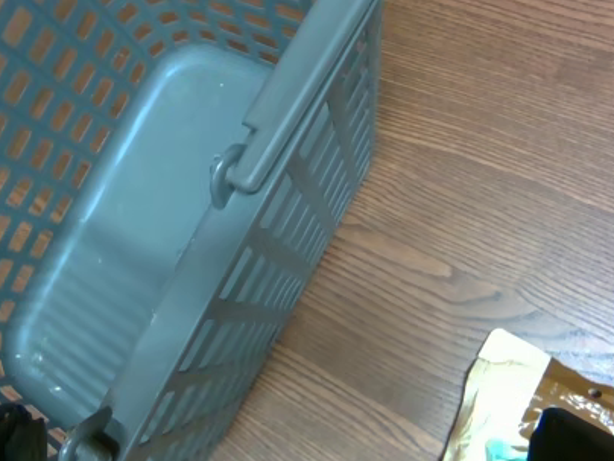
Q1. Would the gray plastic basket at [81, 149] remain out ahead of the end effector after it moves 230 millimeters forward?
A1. yes

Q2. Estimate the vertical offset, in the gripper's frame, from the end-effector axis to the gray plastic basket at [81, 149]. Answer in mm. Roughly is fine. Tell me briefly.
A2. The gripper should go 32 millimeters down.

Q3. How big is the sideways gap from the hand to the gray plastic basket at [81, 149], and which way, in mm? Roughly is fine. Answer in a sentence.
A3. I need to move sideways to line up with the gray plastic basket at [81, 149], and the move is 172 millimeters left.

